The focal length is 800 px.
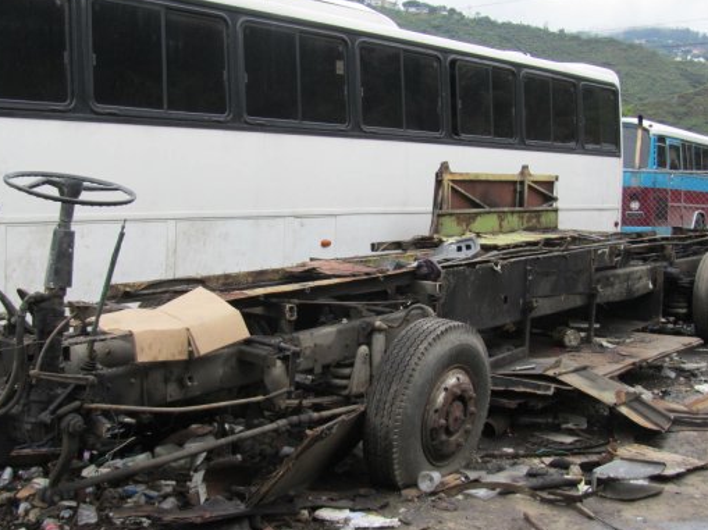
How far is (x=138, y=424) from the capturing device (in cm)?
460

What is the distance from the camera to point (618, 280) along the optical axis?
284 inches

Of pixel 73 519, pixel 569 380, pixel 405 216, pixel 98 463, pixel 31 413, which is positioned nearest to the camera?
pixel 31 413

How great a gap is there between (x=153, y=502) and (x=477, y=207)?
4.89 metres

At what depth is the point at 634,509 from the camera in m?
4.25

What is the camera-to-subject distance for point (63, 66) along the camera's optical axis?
19.5 feet

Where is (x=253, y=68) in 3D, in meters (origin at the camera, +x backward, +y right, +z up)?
(-7.30, -0.91, 1.79)

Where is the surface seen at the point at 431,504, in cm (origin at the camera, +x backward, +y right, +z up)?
(-415, 40, -122)

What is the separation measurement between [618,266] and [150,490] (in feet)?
16.0

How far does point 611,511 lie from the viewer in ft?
13.8

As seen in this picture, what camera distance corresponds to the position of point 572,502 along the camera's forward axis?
424 centimetres

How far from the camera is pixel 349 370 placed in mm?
4392

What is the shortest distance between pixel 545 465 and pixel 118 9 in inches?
182

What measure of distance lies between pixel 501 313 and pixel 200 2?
369 centimetres

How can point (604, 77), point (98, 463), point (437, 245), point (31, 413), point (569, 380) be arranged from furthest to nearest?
point (604, 77), point (437, 245), point (569, 380), point (98, 463), point (31, 413)

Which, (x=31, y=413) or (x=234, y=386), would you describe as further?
(x=234, y=386)

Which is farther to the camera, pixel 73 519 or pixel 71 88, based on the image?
pixel 71 88

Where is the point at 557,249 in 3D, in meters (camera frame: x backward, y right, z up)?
(-6.52, 1.64, 0.12)

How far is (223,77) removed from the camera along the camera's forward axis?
23.2 feet

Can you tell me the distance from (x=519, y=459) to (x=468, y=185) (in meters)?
3.57

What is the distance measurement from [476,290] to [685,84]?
83.4 m

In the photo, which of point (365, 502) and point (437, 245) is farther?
point (437, 245)

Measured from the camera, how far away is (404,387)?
13.5 feet
